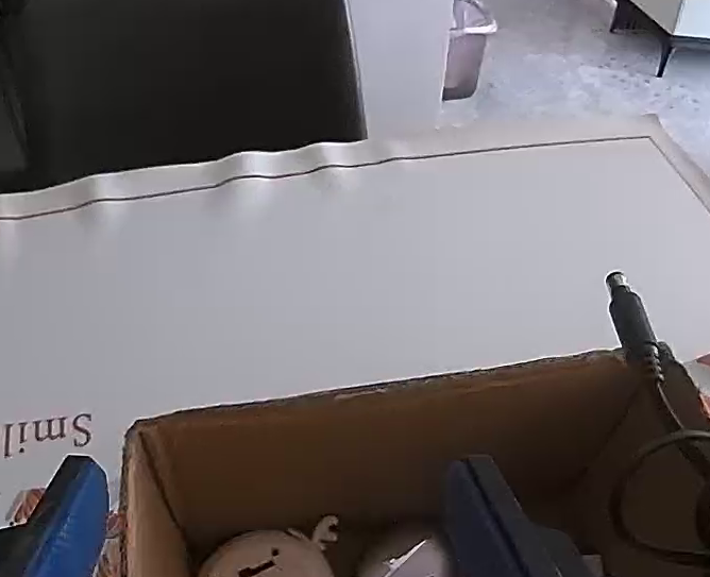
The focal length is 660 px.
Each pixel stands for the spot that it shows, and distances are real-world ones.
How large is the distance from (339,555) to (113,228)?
331mm

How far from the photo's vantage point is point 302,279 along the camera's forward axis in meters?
0.488

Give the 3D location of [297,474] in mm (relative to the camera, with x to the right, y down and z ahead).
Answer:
(-25, 82, 279)

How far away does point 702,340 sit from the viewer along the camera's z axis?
46.8cm

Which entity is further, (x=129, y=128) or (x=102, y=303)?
(x=129, y=128)

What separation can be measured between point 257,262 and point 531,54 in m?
2.081

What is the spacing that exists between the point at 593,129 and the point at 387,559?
0.506m

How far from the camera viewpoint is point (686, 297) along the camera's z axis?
0.496m

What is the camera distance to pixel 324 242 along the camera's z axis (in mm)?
514

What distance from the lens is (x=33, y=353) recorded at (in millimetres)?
430

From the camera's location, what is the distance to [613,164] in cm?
60.7

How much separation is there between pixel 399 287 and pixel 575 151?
0.264 m

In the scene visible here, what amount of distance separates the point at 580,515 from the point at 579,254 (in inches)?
9.28

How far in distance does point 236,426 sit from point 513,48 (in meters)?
2.332

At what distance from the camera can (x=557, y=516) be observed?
356 millimetres

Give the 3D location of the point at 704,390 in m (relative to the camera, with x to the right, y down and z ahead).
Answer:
(0.263, 0.074, 0.436)

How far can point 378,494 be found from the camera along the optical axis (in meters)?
0.312

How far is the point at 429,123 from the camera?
1681 millimetres

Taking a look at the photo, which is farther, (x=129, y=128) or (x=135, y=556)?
(x=129, y=128)

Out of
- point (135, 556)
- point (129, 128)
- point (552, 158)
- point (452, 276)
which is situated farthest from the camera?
point (129, 128)

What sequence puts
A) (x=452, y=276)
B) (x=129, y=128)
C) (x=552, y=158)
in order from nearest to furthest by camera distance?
(x=452, y=276)
(x=552, y=158)
(x=129, y=128)

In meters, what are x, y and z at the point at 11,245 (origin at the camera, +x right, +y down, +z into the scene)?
(-0.289, -0.037, 0.497)

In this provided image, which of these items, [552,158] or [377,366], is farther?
[552,158]
